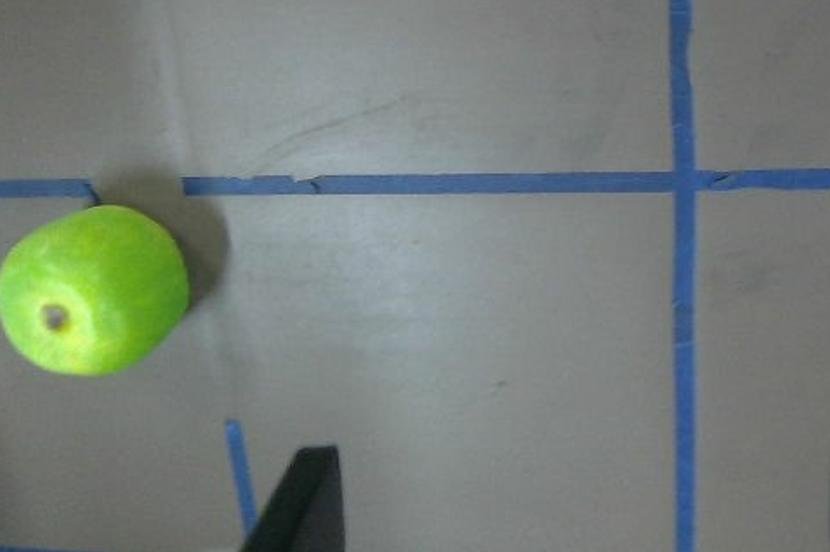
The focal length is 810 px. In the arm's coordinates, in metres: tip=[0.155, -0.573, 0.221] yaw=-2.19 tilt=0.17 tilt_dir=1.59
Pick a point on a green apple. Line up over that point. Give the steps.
Green apple: at (92, 290)
Where the gripper would land: (615, 191)
Gap right in the image ≈ -0.230 m
Gap up in the image ≈ -0.034 m
Image right, in the arm's axes = (cos(yaw), sin(yaw)) = (cos(-2.19), sin(-2.19)) = (-0.580, -0.814)
Image up, in the arm's axes = (-sin(yaw), cos(yaw)) = (0.814, -0.580)
Move = gap right * image right + gap up * image up = -0.230 * (-0.580, -0.814) + (-0.034) * (0.814, -0.580) = (0.106, 0.207) m
Goal = tip + move = (0.155, -0.573) + (0.106, 0.207) = (0.261, -0.366) m
Length of the move = sqrt(0.106^2 + 0.207^2) = 0.233 m
Already lined up (within 0.02 m)? 0.233 >= 0.02, so no
